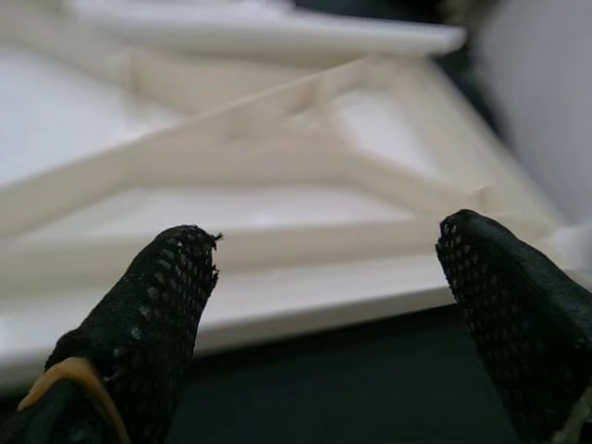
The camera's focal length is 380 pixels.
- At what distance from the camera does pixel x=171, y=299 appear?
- 3 in
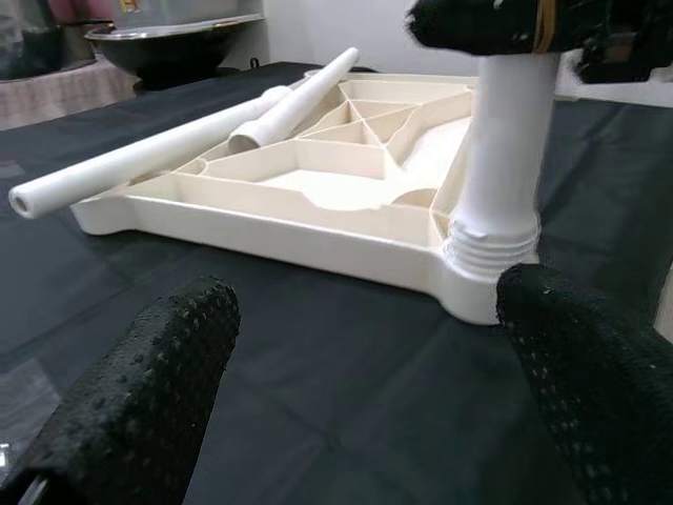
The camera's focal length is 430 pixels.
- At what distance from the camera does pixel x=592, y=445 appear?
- 3 in
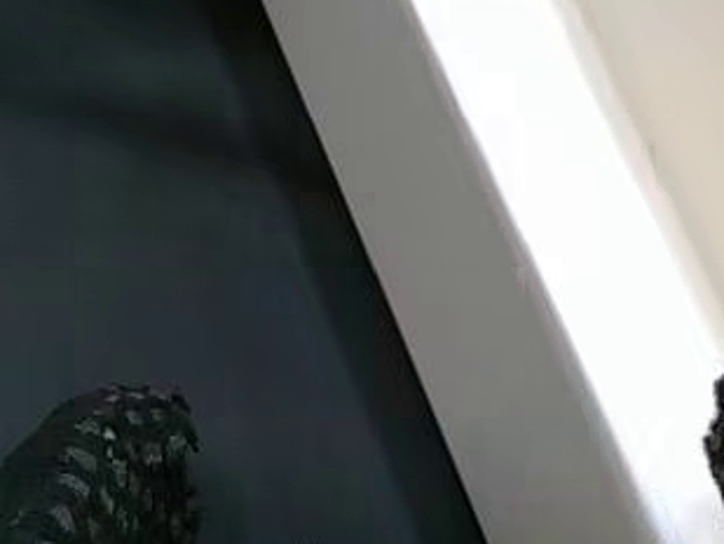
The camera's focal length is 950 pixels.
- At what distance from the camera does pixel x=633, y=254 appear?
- 7 in
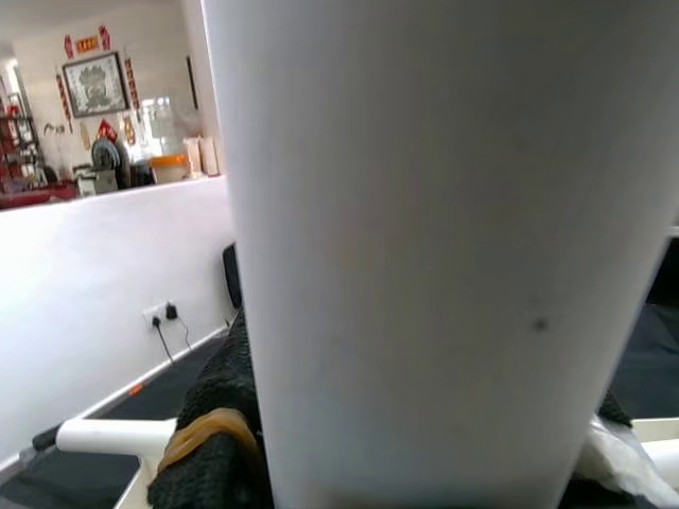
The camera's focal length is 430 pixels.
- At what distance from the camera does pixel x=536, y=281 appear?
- 2 in
